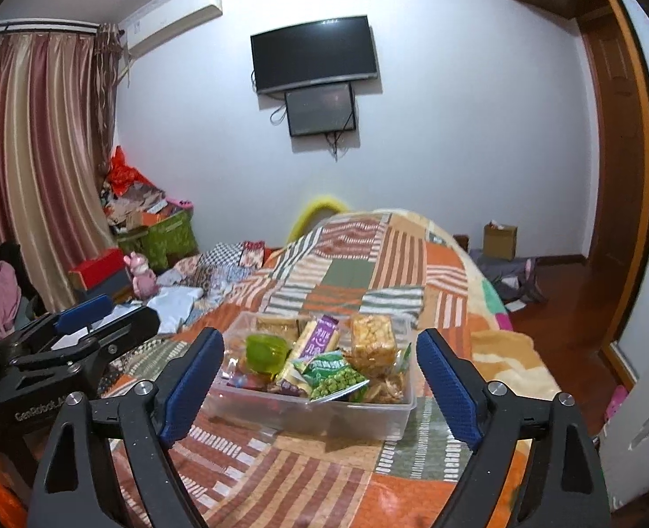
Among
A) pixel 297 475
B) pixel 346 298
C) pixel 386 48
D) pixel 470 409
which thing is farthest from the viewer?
pixel 386 48

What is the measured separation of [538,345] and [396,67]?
5.603 ft

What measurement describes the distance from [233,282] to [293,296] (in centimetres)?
61.5

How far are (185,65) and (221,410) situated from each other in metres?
2.113

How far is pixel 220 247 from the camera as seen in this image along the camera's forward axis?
1.216m

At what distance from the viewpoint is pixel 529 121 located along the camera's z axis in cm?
123.2

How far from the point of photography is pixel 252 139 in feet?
5.198

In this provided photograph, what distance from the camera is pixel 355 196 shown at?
1662 millimetres

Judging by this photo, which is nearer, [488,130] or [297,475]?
[297,475]

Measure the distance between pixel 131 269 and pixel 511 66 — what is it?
8.047 feet

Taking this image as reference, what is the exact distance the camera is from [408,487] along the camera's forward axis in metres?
0.190

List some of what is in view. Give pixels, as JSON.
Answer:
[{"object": "striped curtains", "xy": [31, 145]}]

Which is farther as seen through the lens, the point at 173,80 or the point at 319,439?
the point at 173,80

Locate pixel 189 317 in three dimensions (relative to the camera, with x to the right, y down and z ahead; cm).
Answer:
(-45.6, 18.1, 83.0)

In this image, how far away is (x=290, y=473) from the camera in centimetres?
22.3

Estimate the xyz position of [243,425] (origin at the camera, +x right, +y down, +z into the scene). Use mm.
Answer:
(-101, 204, 292)

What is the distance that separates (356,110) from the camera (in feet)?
4.693

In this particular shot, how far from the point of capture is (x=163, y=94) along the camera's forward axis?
4.843ft
